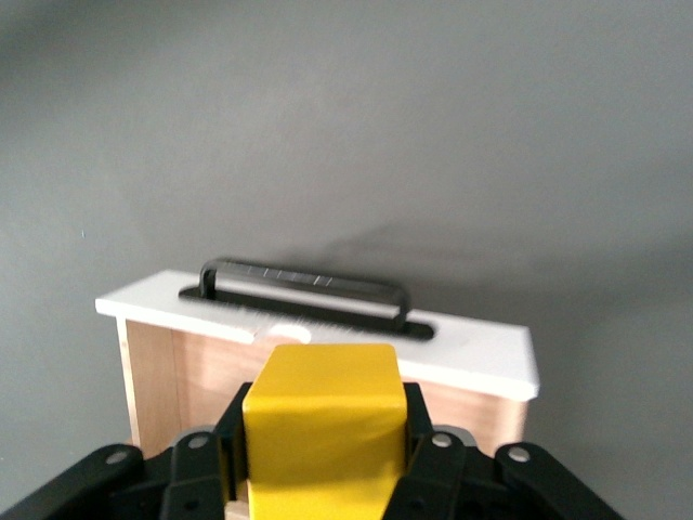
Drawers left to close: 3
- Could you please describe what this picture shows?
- A black gripper with a yellow block between its fingers is in front of a wooden box-like object that has a white panel and a black handle, against a plain grey surface.
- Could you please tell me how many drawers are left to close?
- There are 3 drawers left to close.
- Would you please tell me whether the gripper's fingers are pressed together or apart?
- The gripper's fingers are apart.
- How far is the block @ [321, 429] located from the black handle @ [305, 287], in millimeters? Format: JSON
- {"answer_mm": 197}
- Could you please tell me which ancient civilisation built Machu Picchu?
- Machu Picchu was built by the Inca civilisation.
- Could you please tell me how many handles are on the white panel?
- One handle.
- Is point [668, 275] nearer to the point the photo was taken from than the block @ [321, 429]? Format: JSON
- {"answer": false}
